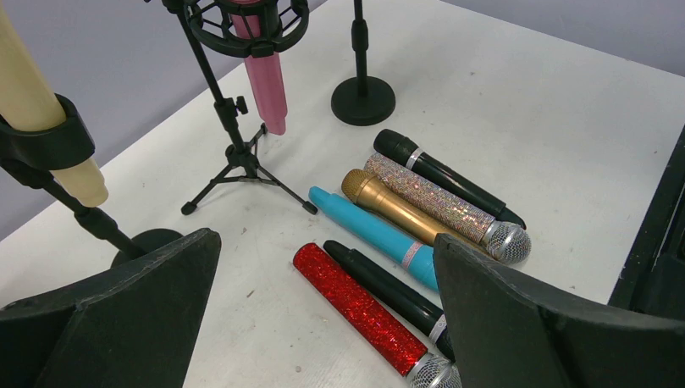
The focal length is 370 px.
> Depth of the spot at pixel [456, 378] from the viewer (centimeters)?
35.6 cm
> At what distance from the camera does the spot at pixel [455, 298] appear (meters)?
0.120 m
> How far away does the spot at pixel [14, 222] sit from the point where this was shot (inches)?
21.3 in
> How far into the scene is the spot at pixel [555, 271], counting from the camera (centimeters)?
45.0 cm
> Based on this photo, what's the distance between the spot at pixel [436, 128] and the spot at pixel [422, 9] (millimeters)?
343 mm
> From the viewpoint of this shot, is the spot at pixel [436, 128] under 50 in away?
yes
